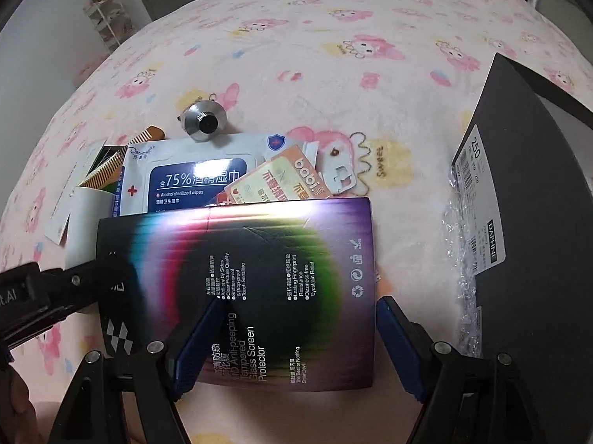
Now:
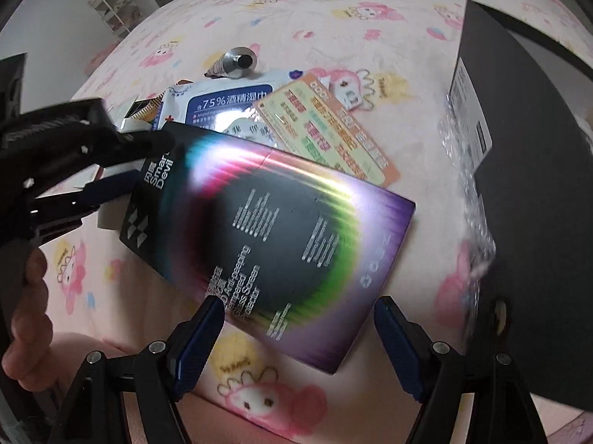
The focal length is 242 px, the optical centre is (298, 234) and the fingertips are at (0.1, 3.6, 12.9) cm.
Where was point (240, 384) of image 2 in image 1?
out of view
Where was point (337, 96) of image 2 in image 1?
[326, 176]
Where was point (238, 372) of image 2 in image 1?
out of view
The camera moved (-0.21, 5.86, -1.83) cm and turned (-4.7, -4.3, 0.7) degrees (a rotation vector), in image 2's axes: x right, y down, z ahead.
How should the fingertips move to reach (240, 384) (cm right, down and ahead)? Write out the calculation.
Match in image 1: out of view, so can't triangulate
Depth by eye: about 13.9 cm
Right of the camera: about -4.0 cm
Down from the camera: about 10.3 cm
Offset = (right, down, depth) - fingertips = (-4.0, 10.3, 13.9) - (0.1, 3.6, 12.9) = (-4.1, 6.7, 1.0) cm
Between the fingers? no
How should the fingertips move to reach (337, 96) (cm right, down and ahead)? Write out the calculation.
Match in image 1: (326, 176)
Lens distortion: too large to triangulate
Depth by eye: about 17.5 cm
Right of the camera: about 3.2 cm
Down from the camera: about -11.4 cm
Offset = (right, down, depth) - fingertips = (3.2, -11.4, 17.5) - (0.1, 3.6, 12.9) = (3.1, -15.0, 4.6) cm
Between the fingers? no
